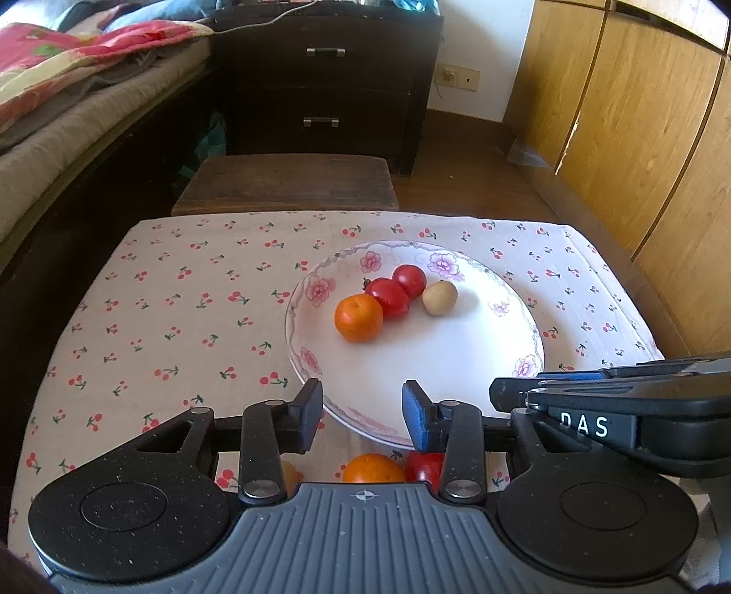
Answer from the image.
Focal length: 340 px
Is it the wooden stool at (x=283, y=183) or the dark dresser at (x=320, y=82) that's farther from the camera?
Answer: dark dresser
Measure the straight-line distance from the wooden stool at (x=283, y=183) to the white flowered plate at (x=434, y=357). (in inches) Leave out the unit.
Answer: 11.6
Between the red tomato at (x=424, y=466) and the cloth-covered table at (x=183, y=320), which is further from where the shot was taken?
Answer: cloth-covered table
What's the minimum gripper opening that fits around the beige round fruit at (x=440, y=298), in inches? Leave out the unit.
Answer: 1.2
depth of the white flowered plate at (x=434, y=357)
(in inches) Leave out the unit.
Answer: 9.8
